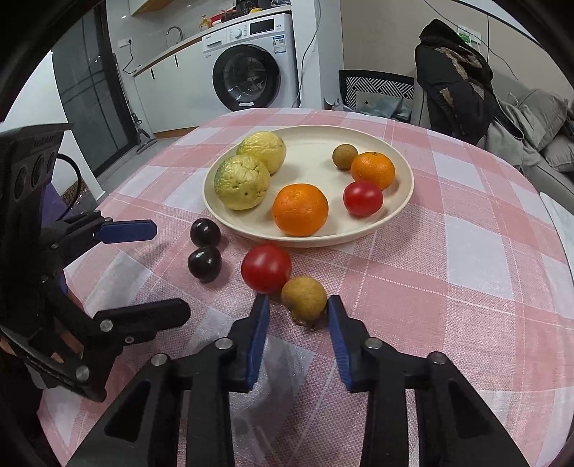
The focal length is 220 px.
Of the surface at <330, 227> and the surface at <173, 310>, the surface at <173, 310> is higher.
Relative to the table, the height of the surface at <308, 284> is 1 in.
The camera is 5 in above the table.
